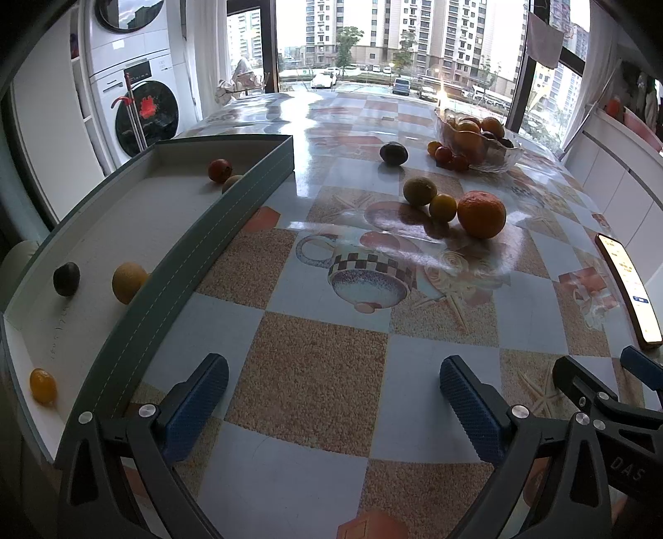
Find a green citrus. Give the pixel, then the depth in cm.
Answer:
(419, 191), 17.7 cm

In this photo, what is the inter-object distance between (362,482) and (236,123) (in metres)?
0.473

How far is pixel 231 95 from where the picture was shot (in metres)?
1.209

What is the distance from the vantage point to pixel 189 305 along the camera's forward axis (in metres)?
0.132

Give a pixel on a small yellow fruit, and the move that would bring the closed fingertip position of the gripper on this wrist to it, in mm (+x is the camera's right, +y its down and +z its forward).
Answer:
[443,206], offset (81, -91, 39)

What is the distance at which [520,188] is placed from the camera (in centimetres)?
23.7

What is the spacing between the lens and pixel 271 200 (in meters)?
0.195

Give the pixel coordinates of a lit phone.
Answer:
(627, 286)

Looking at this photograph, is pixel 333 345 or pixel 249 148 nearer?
pixel 333 345

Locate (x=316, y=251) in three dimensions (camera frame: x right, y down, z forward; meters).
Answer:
(-0.010, -0.020, 0.159)

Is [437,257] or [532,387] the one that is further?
[437,257]

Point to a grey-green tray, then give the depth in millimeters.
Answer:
(199, 245), 129 millimeters

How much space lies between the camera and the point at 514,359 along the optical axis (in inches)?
4.40

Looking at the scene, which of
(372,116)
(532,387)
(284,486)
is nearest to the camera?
(284,486)

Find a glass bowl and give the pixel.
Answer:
[503,160]

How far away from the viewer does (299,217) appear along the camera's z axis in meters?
0.180

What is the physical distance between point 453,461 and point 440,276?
105mm

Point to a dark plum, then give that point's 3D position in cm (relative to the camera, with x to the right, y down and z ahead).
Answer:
(393,152), at (6.0, -12.9, 22.5)

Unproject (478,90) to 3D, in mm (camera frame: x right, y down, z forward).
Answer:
(1639, -2176, 1910)

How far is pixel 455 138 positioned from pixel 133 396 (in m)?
0.358

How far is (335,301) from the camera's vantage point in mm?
136

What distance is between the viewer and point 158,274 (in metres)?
0.103

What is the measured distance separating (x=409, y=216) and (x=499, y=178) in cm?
17.8
